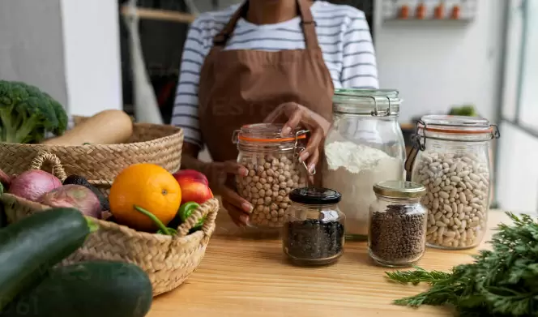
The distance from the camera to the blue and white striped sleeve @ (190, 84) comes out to 1.434 metres.
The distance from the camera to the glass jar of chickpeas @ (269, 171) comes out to 1.033 metres.
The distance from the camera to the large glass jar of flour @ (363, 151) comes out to 1.037 metres.
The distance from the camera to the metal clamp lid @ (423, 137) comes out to 1.016 metres.
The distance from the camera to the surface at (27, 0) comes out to 1.369 metres.
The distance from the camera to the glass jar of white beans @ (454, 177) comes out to 0.975 metres.
